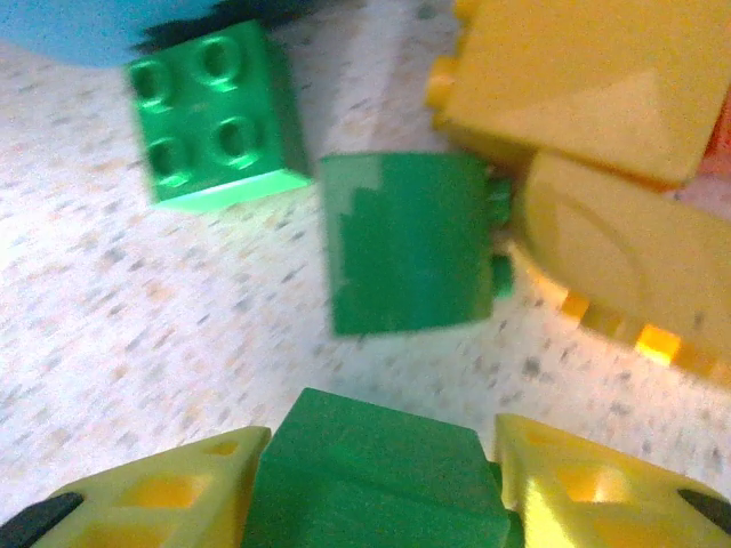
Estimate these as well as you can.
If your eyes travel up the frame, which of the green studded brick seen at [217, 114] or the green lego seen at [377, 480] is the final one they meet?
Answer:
the green studded brick
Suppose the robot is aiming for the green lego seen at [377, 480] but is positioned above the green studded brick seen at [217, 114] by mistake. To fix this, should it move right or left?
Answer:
right
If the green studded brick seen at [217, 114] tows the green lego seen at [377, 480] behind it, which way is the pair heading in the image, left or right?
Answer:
left
